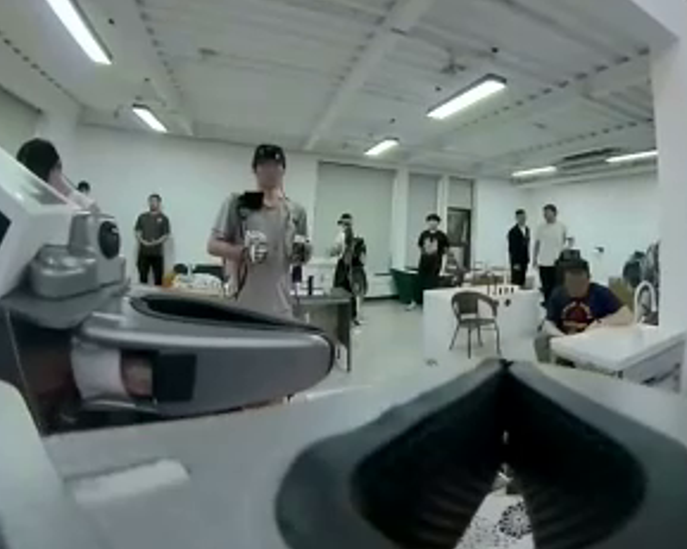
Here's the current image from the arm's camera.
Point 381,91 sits 338 centimeters from the camera.
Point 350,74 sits 294 centimeters from the camera.
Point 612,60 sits 193 centimeters from the camera.
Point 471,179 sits 505 centimeters from the camera.
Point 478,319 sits 373 centimeters from the camera.
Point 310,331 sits 18 centimeters from the camera.
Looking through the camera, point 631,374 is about 131 centimeters away.
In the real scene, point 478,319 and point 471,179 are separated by 240 centimeters, point to point.
